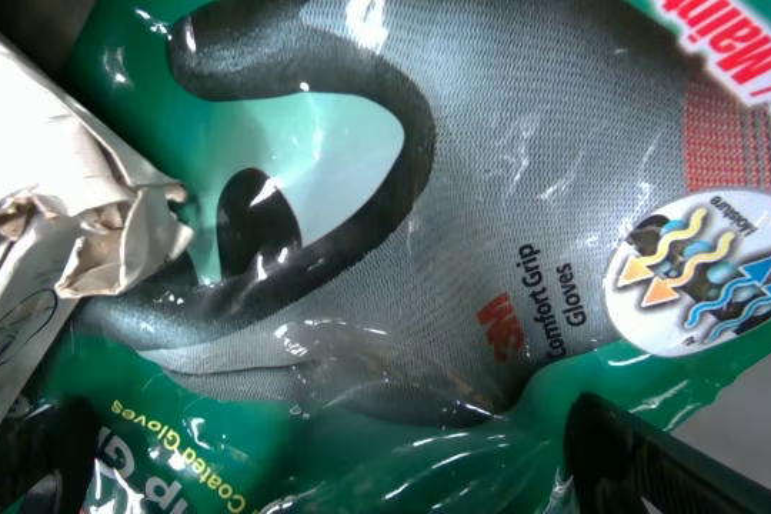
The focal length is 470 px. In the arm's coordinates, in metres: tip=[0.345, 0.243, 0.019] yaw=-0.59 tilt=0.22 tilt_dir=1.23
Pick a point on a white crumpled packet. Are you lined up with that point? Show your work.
White crumpled packet: at (7, 271)
Going straight down, the gripper lands at: (332, 418)
Offset right in the picture ≈ -0.050 m
Offset up in the picture ≈ 0.035 m
Picture right, in the arm's axes = (cos(yaw), sin(yaw)) = (cos(-0.59), sin(-0.59)) = (0.831, -0.556)
Picture up, in the arm's axes = (-sin(yaw), cos(yaw)) = (0.556, 0.831)
Move = offset right × picture right + offset up × picture up = -0.050 × (0.831, -0.556) + 0.035 × (0.556, 0.831) = (-0.022, 0.057) m
Target = tip + move = (0.345, 0.243) + (-0.022, 0.057) = (0.323, 0.300) m
Distance to move = √((-0.022)² + 0.057²) = 0.061 m
Lined up (within 0.02 m)? 0.061 ≥ 0.02, so no
